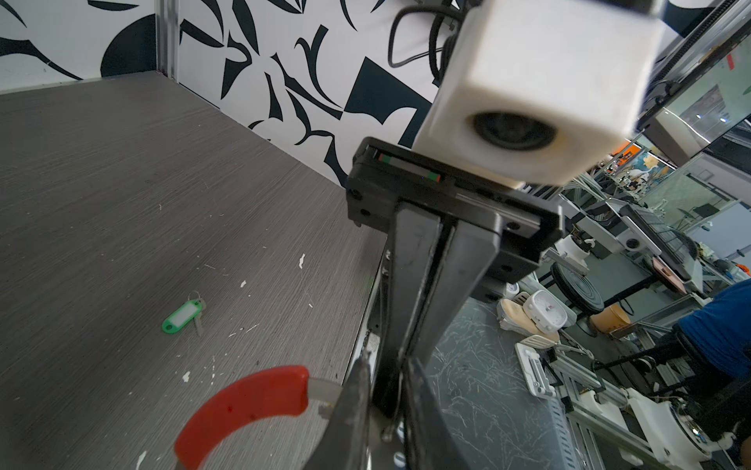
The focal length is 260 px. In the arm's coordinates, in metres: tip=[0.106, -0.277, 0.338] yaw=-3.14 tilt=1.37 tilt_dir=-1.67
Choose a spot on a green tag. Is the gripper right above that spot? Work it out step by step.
Green tag: pixel (191, 309)
Going straight down, the gripper lands at: (383, 376)
Gap right in the picture: about -0.141 m
Gap up in the picture: about 0.176 m
Picture right, in the arm's axes = (cos(yaw), sin(yaw)) = (cos(-3.14), sin(-3.14)) = (-1.000, -0.002)
Picture up, in the arm's axes = (-sin(yaw), cos(yaw)) = (0.002, -1.000)
Move = gap right * picture right + gap up * picture up = -0.141 * (-1.000, -0.002) + 0.176 * (0.002, -1.000) = (0.141, -0.176) m
New position = tip + move = (0.106, -0.277) + (0.141, -0.176) = (0.247, -0.453) m
Length of the move = sqrt(0.141^2 + (-0.176)^2) = 0.226 m
Lined up (within 0.02 m)? 0.226 >= 0.02, so no
